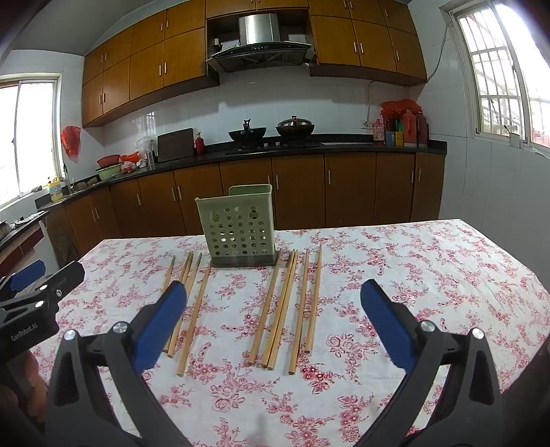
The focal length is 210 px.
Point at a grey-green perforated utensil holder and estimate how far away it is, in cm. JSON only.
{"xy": [237, 221], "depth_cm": 36.5}
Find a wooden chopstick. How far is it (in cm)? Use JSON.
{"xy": [306, 261], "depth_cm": 39.8}
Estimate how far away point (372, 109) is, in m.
1.75
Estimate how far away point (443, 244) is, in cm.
39.0
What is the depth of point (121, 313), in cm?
27.3
